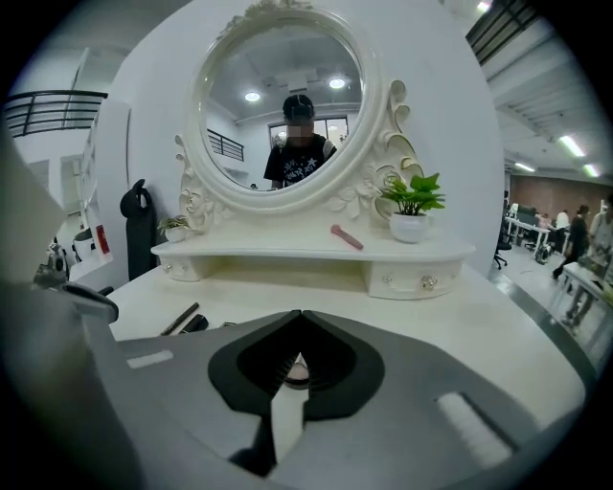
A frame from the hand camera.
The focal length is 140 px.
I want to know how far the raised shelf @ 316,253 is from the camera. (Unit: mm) 211 millimeters.
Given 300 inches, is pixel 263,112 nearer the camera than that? Yes.
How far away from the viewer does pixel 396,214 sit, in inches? 8.0 inches.
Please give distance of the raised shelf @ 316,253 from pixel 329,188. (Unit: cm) 14.4 centimeters.
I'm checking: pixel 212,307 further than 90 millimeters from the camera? Yes.
